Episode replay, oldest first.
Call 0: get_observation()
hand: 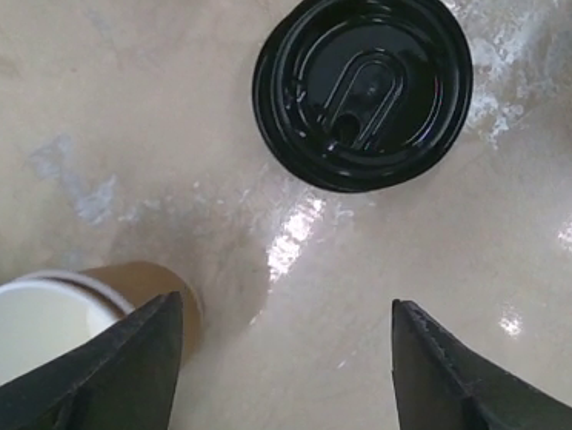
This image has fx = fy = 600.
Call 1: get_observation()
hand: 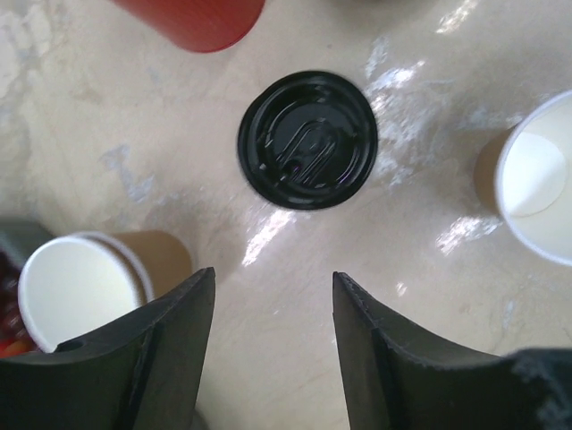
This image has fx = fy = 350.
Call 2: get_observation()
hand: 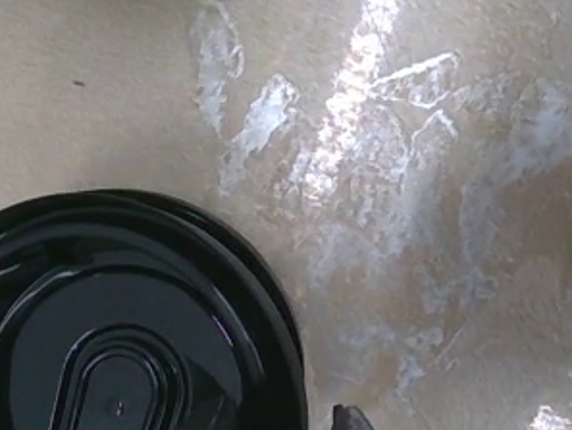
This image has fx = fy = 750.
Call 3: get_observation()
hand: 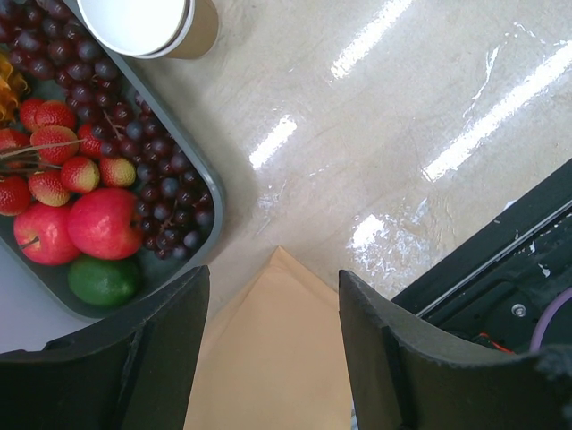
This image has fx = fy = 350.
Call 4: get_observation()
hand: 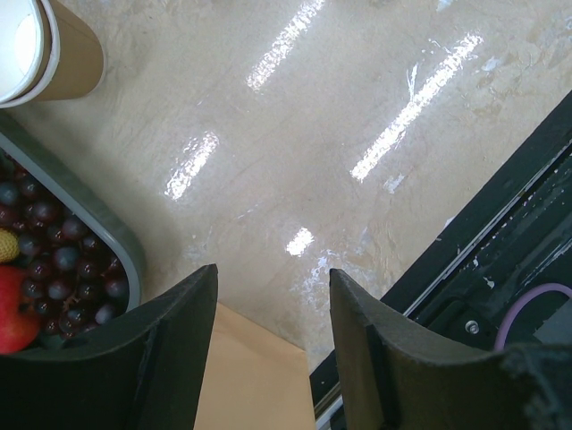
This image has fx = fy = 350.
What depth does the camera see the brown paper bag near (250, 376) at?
276 millimeters
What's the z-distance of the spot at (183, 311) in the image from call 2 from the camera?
156 millimeters
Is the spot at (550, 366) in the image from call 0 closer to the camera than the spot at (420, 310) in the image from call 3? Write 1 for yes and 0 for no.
1
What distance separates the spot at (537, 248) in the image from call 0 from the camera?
300 millimeters
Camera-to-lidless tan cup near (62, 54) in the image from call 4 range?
213 millimeters
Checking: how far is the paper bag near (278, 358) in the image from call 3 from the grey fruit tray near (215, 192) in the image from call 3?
160 millimeters
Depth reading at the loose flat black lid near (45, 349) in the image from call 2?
162 millimeters
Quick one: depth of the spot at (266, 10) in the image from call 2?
199 millimeters
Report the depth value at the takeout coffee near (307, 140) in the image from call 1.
240 millimeters
